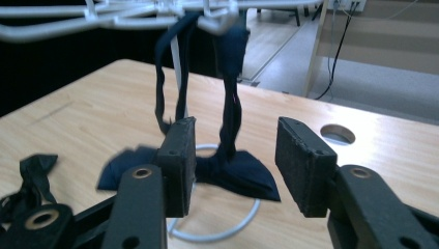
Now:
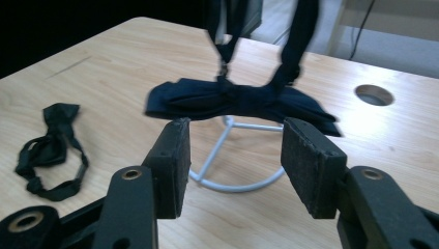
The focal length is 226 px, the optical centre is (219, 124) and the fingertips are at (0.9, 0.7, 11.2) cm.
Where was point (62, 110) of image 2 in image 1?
[39, 162]
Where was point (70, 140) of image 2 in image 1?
[45, 194]
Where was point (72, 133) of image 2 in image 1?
[48, 185]
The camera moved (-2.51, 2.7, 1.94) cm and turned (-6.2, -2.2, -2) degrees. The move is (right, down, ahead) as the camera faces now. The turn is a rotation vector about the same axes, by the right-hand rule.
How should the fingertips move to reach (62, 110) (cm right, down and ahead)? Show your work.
Match in image 1: (39, 162)
Lens distortion: small
Without the rotation = (39, 162) rotated by (6.2, 2.2, 2) degrees = (54, 131)
Disparity in y = 131 - 110 = 21 px
Pixels from centre = 131 - 124 = 7 px
Depth = (focal length * move down - pixels from centre * move ahead) / disparity = (226 * 2.7 - 7 * 1.94) / 21 = (610.2 - 13.58) / 21 = 596.62 / 21 = 28.4 cm
Right of the camera ~ -19.9 cm
Down from the camera ~ -1.7 cm
From the fingertips = (right, down, depth) - fingertips = (-19.9, -1.7, 28.4) - (0.9, 0.7, 11.2) = (-20.8, -2.4, 17.2) cm
Between the fingers? no
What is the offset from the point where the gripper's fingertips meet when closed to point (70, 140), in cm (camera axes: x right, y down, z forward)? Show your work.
Match in image 1: (45, 194)
Lens distortion: small
Without the rotation = (45, 194) rotated by (6.2, 2.2, 2) degrees = (61, 161)
Disparity in y = 161 - 140 = 21 px
Pixels from centre = 161 - 124 = 37 px
Depth = (focal length * move down - pixels from centre * move ahead) / disparity = (226 * 2.7 - 37 * 1.94) / 21 = (610.2 - 71.78) / 21 = 538.42 / 21 = 25.6 cm
Right of the camera ~ -17.0 cm
Down from the camera ~ 1.9 cm
From the fingertips = (right, down, depth) - fingertips = (-17.0, 1.9, 25.6) - (0.9, 0.7, 11.2) = (-17.9, 1.2, 14.4) cm
Between the fingers? no
